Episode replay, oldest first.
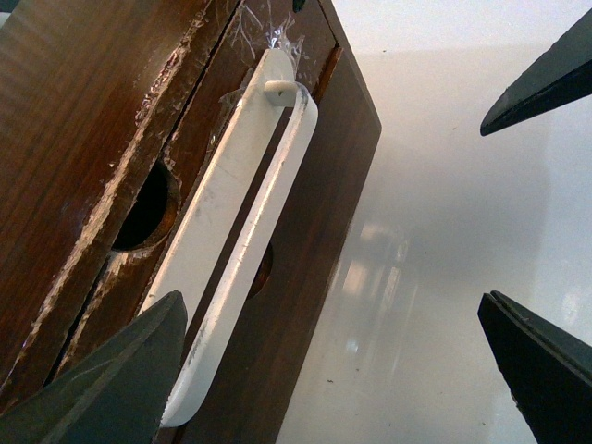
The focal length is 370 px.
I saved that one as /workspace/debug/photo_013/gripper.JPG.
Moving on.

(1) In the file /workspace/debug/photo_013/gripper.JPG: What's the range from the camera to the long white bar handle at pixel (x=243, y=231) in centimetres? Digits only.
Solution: 15.6
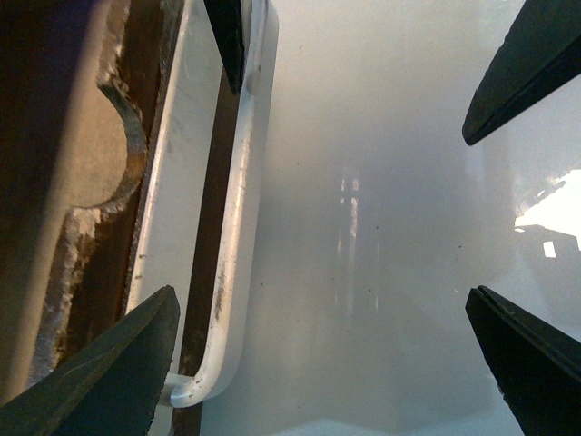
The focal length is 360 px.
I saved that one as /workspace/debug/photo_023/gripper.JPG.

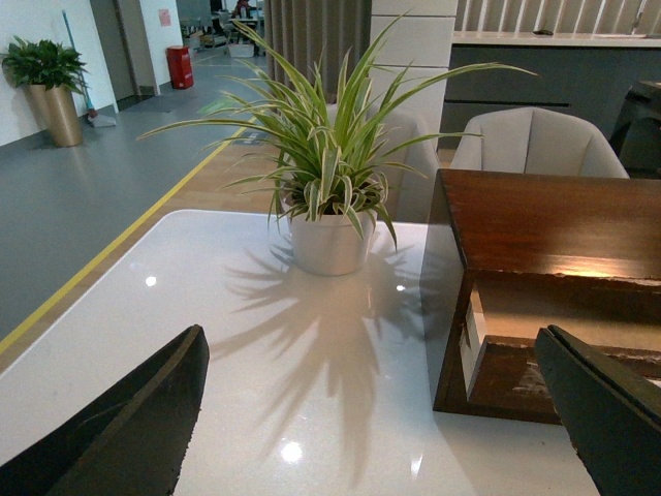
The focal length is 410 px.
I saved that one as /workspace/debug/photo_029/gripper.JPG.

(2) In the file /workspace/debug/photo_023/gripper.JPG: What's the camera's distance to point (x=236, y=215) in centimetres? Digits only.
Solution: 11.3
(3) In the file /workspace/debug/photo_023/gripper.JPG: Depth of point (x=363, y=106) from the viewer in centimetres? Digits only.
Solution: 30.8
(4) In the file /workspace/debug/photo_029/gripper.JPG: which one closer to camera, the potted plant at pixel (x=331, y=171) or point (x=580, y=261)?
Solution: point (x=580, y=261)
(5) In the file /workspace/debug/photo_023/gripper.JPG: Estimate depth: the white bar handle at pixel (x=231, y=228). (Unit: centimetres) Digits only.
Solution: 11.2
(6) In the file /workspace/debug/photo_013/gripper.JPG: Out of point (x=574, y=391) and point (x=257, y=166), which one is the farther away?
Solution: point (x=257, y=166)
